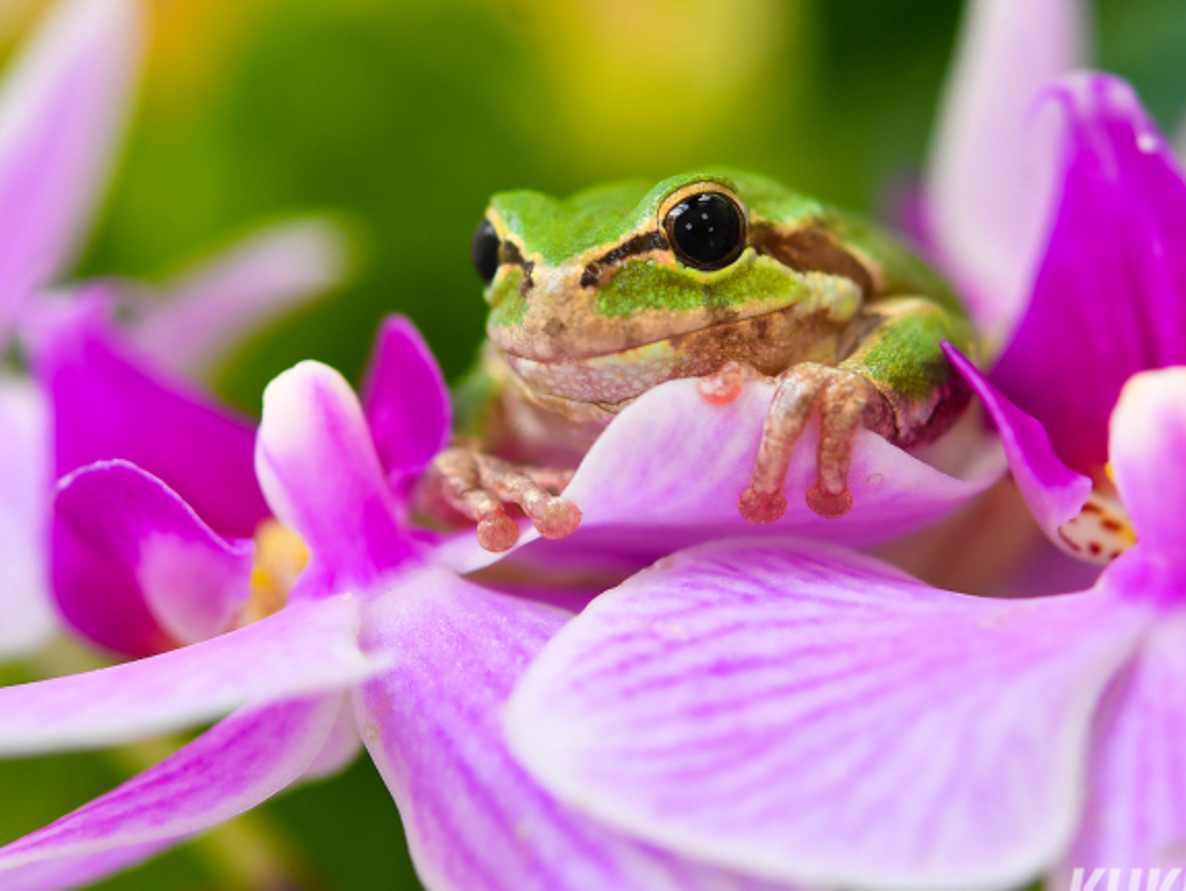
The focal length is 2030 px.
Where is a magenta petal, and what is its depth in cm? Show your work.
Pixel: (823, 720)
Edges: (513, 695), (1083, 739)
Apparent span = sqrt((1083 - 513)**2 + (739 - 695)**2) = 572 px
Physical span ~ 1.9 cm
Distance = focal length * physical span / apparent span = 2030 * 1.9 / 572 = 6.7 cm
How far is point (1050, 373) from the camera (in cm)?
7.7
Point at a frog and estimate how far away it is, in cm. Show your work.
Pixel: (689, 321)
Edges: (461, 379), (957, 304)
Apparent span = sqrt((957 - 461)**2 + (379 - 304)**2) = 502 px
Physical span ~ 2.0 cm
Distance = focal length * physical span / apparent span = 2030 * 2.0 / 502 = 8.1 cm
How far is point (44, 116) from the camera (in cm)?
10.4
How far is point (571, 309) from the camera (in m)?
0.077
